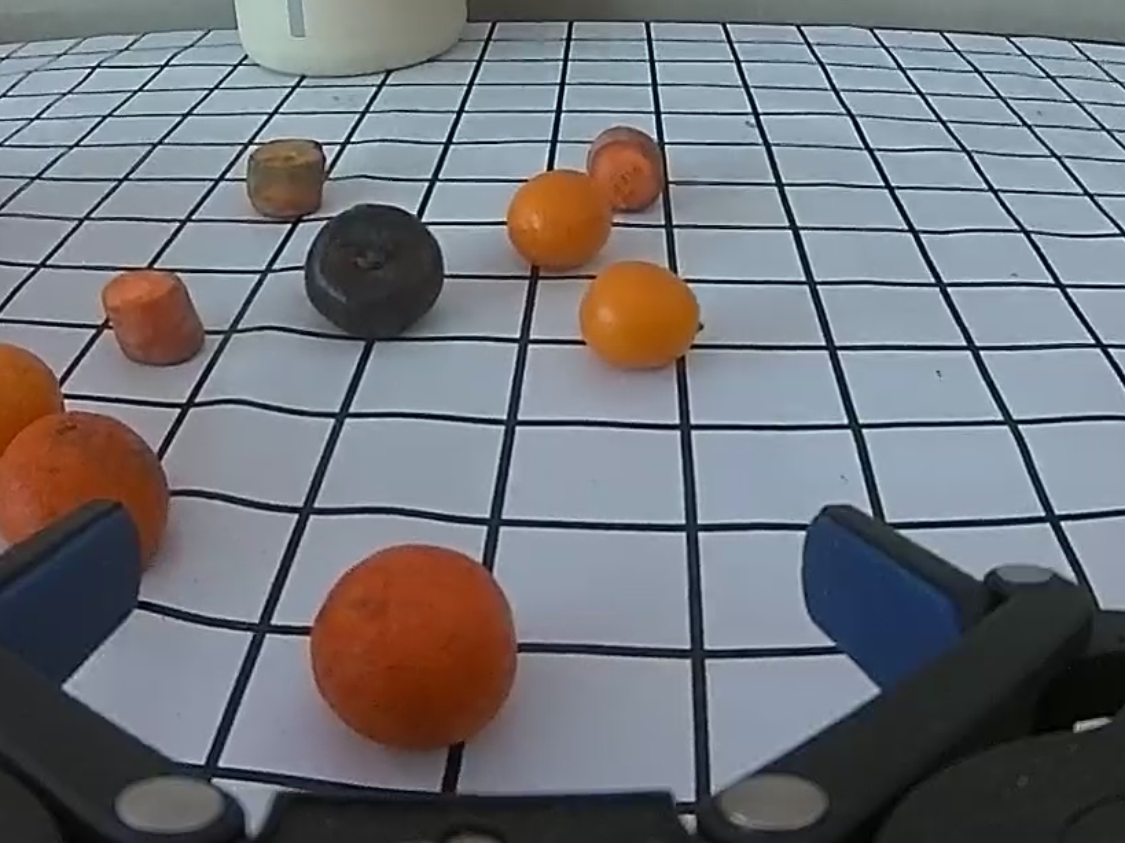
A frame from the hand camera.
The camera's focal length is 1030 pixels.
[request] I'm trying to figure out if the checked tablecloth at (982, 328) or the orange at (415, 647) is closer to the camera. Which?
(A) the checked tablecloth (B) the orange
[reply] B
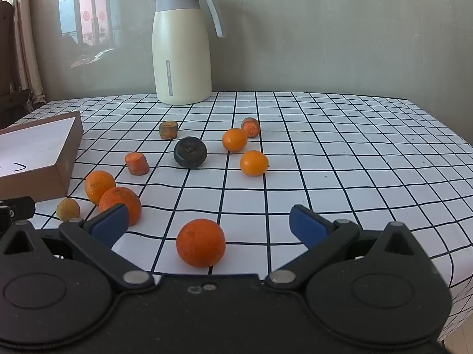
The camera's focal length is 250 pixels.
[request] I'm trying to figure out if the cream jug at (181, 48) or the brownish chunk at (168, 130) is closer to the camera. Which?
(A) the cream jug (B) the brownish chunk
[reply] B
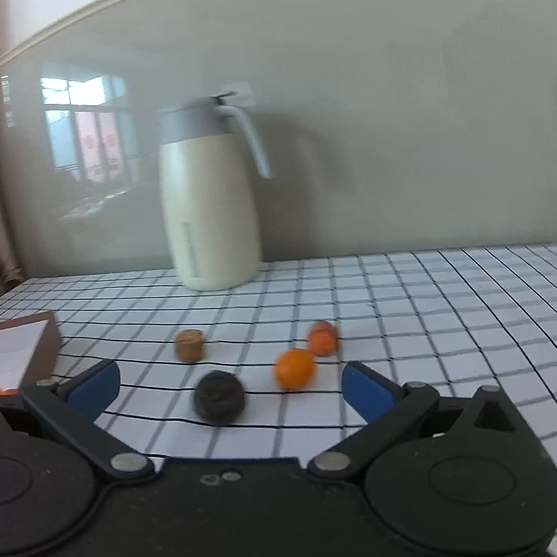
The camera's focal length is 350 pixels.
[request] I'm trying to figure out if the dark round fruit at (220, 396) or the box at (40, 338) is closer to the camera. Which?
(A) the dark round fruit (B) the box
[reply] A
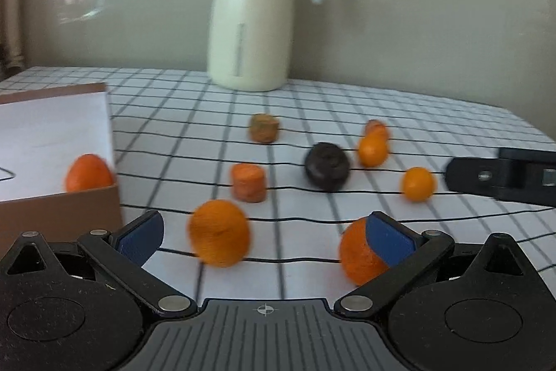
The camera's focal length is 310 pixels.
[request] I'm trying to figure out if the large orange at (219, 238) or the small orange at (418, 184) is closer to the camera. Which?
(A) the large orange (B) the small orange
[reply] A
